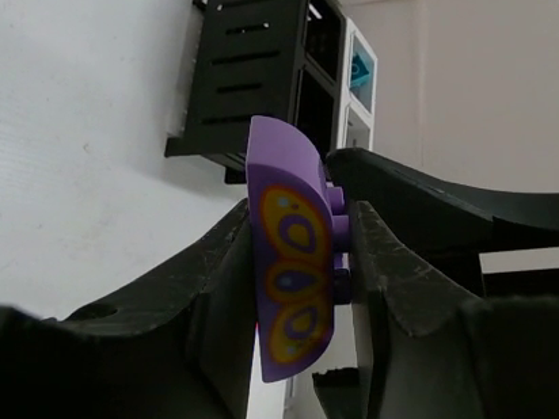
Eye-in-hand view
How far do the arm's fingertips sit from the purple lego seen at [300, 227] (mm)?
26
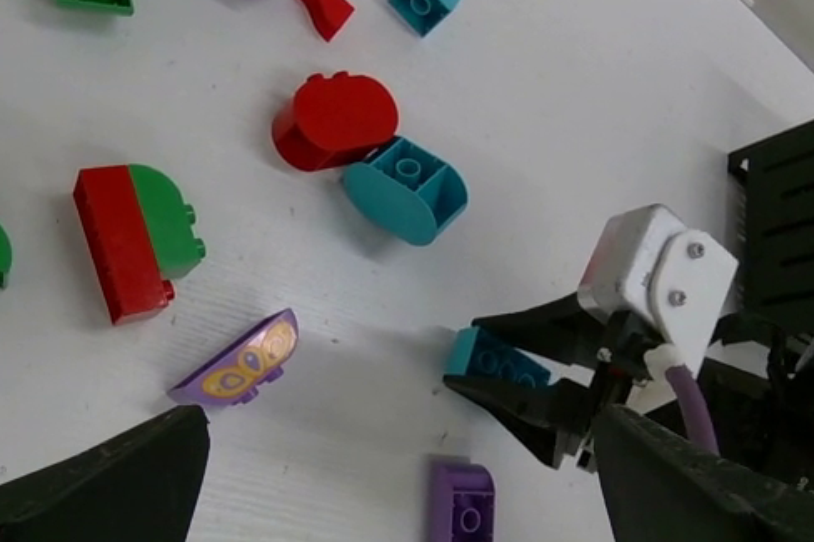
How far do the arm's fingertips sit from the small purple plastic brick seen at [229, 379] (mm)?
162
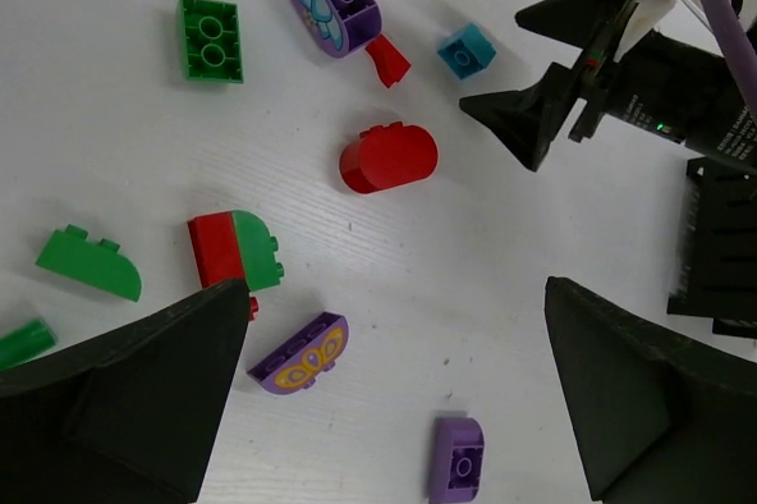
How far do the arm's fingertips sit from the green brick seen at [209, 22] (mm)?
227
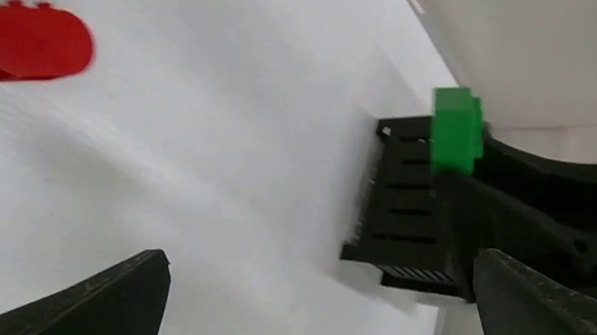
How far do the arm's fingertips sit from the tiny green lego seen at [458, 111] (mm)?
137
